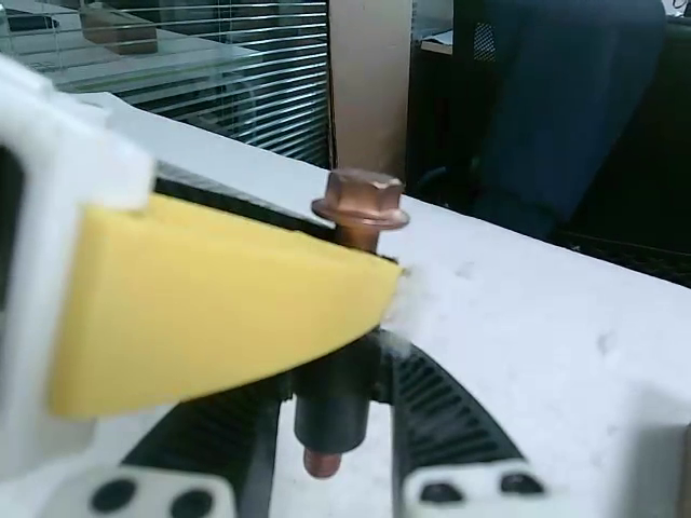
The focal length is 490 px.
depth order the point at (598, 43) vs the point at (162, 300) - farther	the point at (598, 43)
estimated 3D distance, the point at (284, 174) to the point at (200, 135)	6 inches
the point at (226, 408) depth	4 inches
distance camera to the point at (172, 277)	3 inches
camera range to the point at (284, 174)	20 inches
camera range to the point at (200, 135)	23 inches
